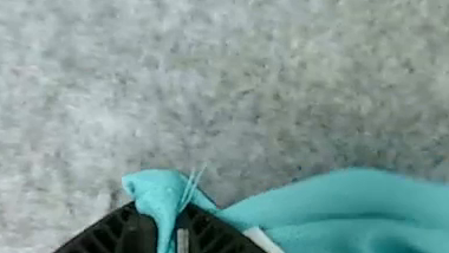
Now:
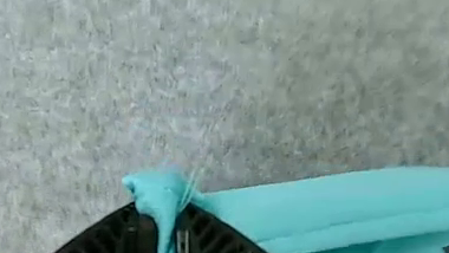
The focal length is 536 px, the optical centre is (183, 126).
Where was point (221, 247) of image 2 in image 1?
on the gripper
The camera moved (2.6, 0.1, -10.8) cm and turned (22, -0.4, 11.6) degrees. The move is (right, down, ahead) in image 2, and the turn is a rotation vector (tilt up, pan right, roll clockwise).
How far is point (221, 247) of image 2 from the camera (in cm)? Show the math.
Match in image 1: it moves with the camera, so can't triangulate
Depth ≈ 10.9 cm
